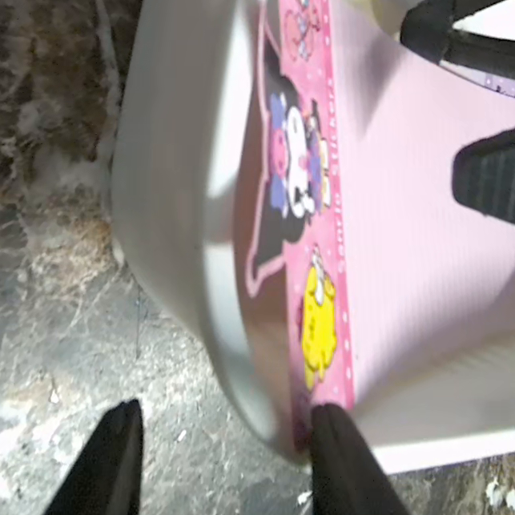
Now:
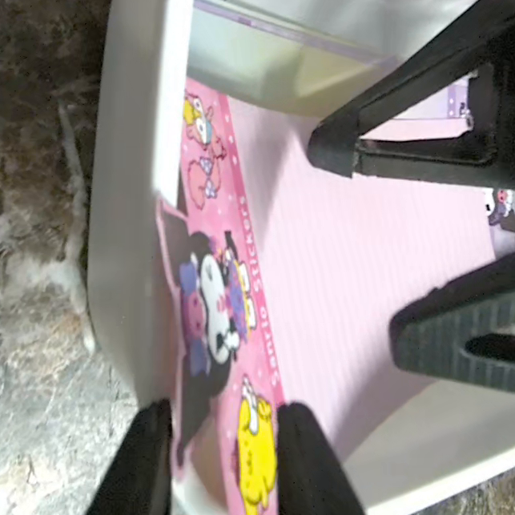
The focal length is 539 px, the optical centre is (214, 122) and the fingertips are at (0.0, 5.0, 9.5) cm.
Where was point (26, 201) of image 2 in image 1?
[56, 90]
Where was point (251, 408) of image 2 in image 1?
[317, 279]
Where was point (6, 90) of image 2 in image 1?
out of view
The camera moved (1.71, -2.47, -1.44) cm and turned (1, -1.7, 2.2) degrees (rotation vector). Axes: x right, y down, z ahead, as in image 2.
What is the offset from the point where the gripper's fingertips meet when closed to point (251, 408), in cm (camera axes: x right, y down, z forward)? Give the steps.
Match in image 1: (317, 279)
Lens distortion: small, but non-square pixels can throw off triangulation
Estimated depth ≈ 10.8 cm
Right of the camera ≈ 0.7 cm
Down from the camera ≈ 5.4 cm
Offset = (right, down, depth) − fingertips = (0.7, 5.4, 10.8) − (0.0, 5.0, 9.5) = (0.7, 0.4, 1.3) cm
Between the fingers? maybe
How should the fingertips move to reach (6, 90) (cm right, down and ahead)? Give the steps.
Match in image 1: out of view, so can't triangulate
Estimated depth ≈ 15.0 cm
Right of the camera = (x − centre x) × depth / focal length = (6 − 214) × 15.0 / 539 = -5.8 cm
Down from the camera = (y − centre y) × depth / focal length = (90 − 122) × 15.0 / 539 = -0.9 cm
Offset = (right, down, depth) − fingertips = (-5.8, -0.9, 15.0) − (0.0, 5.0, 9.5) = (-5.8, -5.9, 5.5) cm
Between the fingers? no
